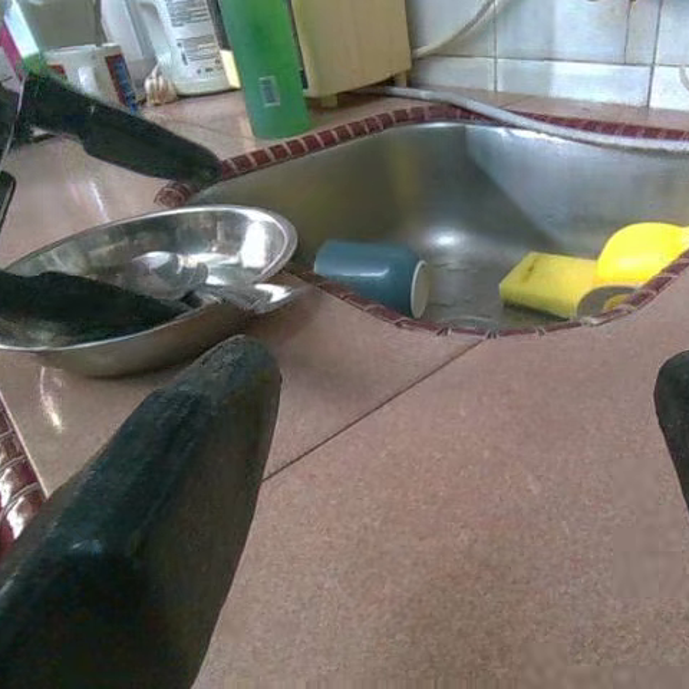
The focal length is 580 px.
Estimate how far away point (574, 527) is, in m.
0.158
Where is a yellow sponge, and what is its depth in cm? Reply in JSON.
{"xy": [549, 283], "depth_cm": 51.7}
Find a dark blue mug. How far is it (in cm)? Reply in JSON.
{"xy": [386, 273], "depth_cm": 49.2}
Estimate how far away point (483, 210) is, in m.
0.608
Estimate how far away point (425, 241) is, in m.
0.636
